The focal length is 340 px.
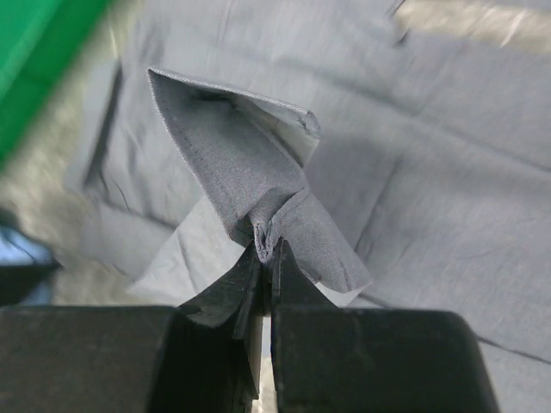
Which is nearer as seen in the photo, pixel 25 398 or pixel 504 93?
pixel 25 398

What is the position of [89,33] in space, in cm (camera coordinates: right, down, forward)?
(-21.9, -19.3, 37.8)

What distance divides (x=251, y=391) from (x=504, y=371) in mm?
311

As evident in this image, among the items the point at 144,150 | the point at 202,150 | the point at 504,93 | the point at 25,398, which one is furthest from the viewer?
the point at 144,150

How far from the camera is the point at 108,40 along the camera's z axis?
0.37 metres

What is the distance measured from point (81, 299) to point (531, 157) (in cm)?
51.3

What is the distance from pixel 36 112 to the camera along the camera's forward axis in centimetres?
41.4

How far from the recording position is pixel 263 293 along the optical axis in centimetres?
8.6

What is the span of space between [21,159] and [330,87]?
404 mm

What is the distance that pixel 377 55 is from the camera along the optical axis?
29.6cm

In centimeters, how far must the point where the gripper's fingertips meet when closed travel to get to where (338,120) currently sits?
18.7

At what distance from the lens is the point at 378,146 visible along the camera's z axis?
298 mm

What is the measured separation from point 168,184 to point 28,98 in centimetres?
20.0

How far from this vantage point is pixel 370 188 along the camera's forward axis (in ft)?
1.00

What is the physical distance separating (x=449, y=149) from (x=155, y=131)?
290 millimetres

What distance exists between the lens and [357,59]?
0.30 meters

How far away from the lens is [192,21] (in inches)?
13.30

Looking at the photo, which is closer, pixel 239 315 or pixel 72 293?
pixel 239 315

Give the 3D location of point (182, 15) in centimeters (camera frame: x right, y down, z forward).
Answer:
(-10.2, -19.3, 34.1)

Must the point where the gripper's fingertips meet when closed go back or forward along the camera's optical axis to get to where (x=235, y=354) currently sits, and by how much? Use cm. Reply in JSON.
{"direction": "back", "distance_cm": 9.9}

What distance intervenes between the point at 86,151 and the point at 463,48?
0.38 metres

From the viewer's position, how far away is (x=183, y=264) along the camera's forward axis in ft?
1.15

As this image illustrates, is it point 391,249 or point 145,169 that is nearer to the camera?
point 391,249

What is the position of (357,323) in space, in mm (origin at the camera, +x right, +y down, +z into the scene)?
(7, 11, 33)

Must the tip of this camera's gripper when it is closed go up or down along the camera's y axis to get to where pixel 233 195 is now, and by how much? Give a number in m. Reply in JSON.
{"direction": "up", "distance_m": 0.022}

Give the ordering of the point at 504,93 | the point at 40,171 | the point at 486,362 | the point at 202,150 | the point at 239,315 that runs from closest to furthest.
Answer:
the point at 239,315 < the point at 202,150 < the point at 504,93 < the point at 486,362 < the point at 40,171

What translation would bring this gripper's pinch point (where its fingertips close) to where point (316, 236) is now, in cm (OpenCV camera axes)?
(2.0, -0.4, 0.2)
